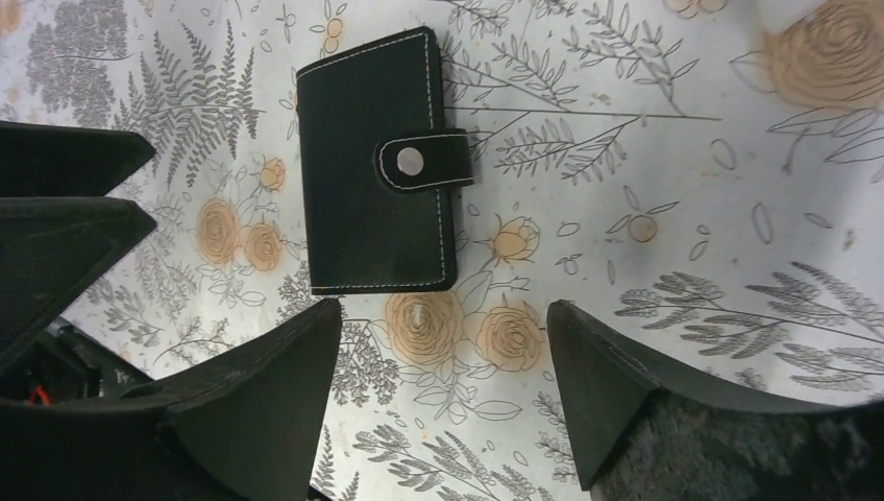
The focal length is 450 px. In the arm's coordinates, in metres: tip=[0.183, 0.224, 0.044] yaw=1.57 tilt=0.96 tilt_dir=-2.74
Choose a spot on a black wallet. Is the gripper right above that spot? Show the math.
Black wallet: pixel (385, 161)
Spot straight below the gripper: (491, 298)
Error right in the picture: about -0.018 m
Error up in the picture: about 0.050 m
Picture right, in the arm's axes = (cos(yaw), sin(yaw)) = (cos(1.57), sin(1.57)) = (0.001, 1.000)
Picture up, in the arm's axes = (-sin(yaw), cos(yaw)) = (-1.000, 0.001)
Move = error right * picture right + error up * picture up = -0.018 * (0.001, 1.000) + 0.050 * (-1.000, 0.001) = (-0.050, -0.018) m
New position = tip + move = (0.183, 0.224) + (-0.050, -0.018) = (0.133, 0.206) m
Distance to move = sqrt((-0.050)^2 + (-0.018)^2) = 0.053 m
Lined up (within 0.02 m)? 0.053 >= 0.02, so no
